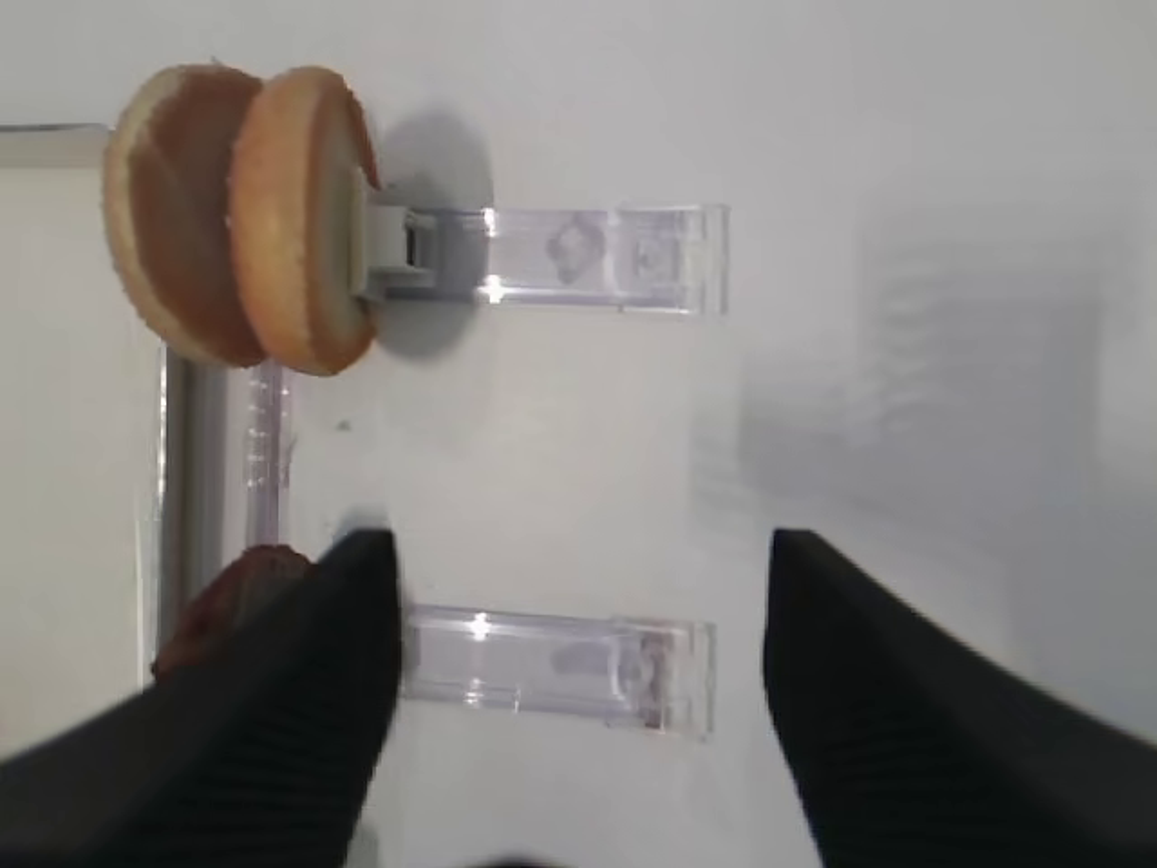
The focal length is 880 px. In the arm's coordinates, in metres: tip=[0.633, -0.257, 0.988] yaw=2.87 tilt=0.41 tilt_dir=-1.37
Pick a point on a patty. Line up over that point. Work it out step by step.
Patty: pixel (226, 606)
Going straight down, the gripper lands at: (682, 468)
Offset right in the image ≈ -0.127 m
Offset up in the image ≈ -0.037 m
Image right, in the arm's axes = (cos(yaw), sin(yaw)) = (cos(2.87), sin(2.87)) = (-0.963, 0.268)
Image up, in the arm's axes = (-sin(yaw), cos(yaw)) = (-0.268, -0.963)
Move = offset right * image right + offset up * image up = -0.127 * (-0.963, 0.268) + (-0.037) * (-0.268, -0.963) = (0.132, 0.002) m
New position = tip + move = (0.633, -0.257) + (0.132, 0.002) = (0.765, -0.255) m
Distance to move = sqrt(0.132^2 + 0.002^2) = 0.132 m
Lined up before the move (within 0.02 m)? 0.132 >= 0.02, so no
